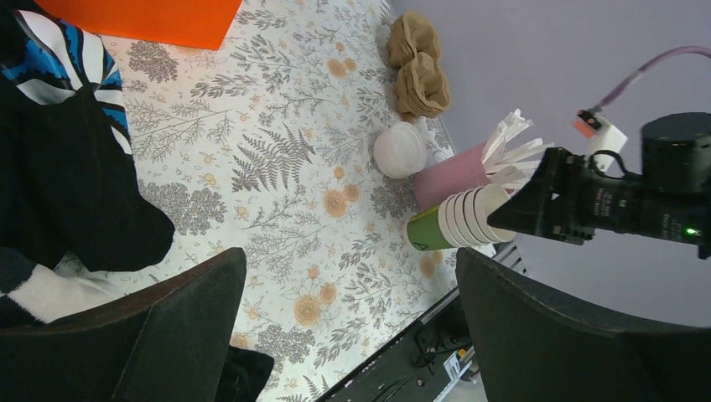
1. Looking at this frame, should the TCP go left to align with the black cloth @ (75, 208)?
yes
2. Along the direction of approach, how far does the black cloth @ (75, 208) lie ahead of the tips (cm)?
11.1
